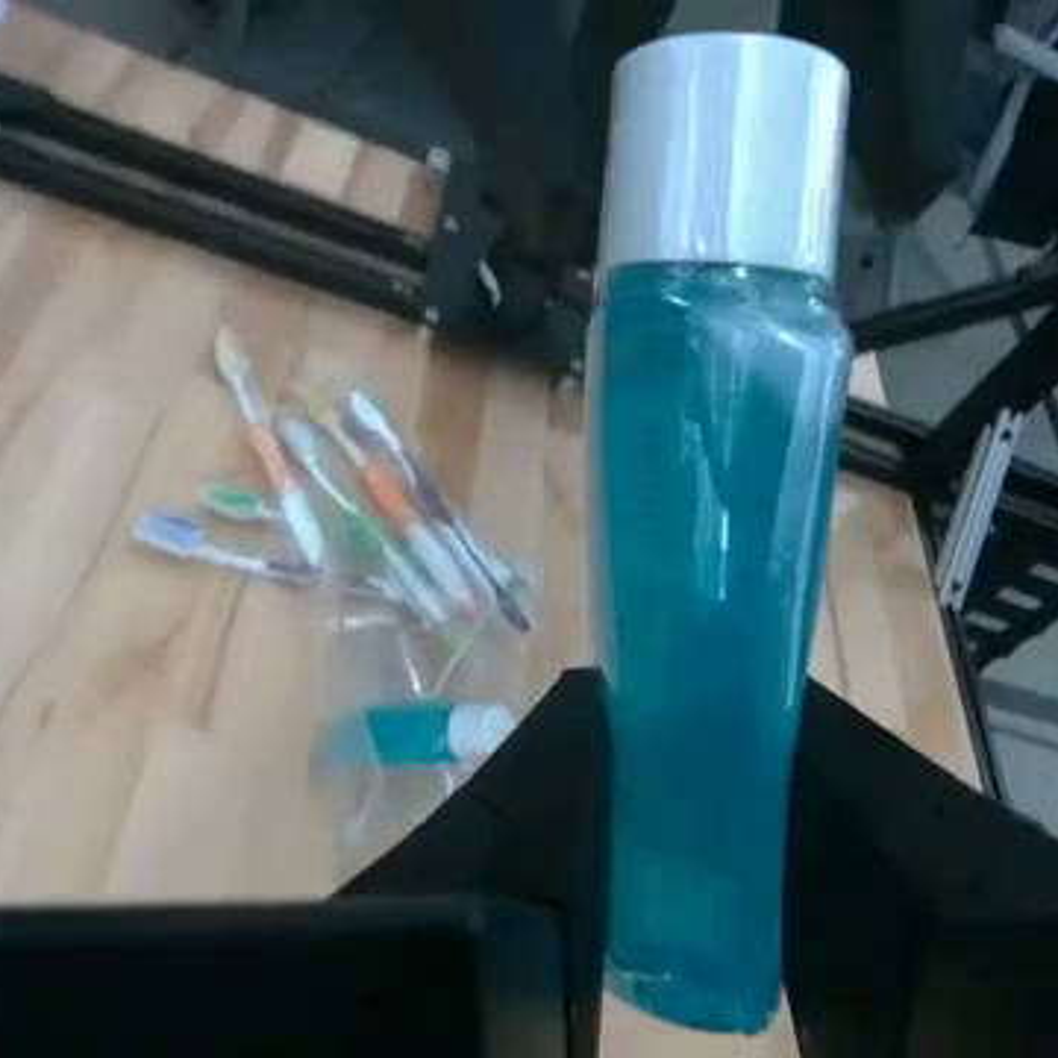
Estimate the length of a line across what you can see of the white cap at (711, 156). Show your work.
True size ≈ 2.1 cm
Opposite edges: (608, 149), (843, 167)
Size in pixels = √((843 − 608)² + (167 − 149)²) = 236 px
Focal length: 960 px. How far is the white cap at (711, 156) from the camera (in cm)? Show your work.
Depth = focal length × true size ÷ size in pixels = 960 × 2.1 ÷ 236 = 8.5 cm
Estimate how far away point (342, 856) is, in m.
0.43
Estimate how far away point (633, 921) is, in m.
0.09
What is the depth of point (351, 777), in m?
0.45
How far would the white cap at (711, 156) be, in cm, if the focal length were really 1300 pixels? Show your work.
Depth = focal length × true size ÷ size in pixels = 1300 × 2.1 ÷ 236 = 11.6 cm
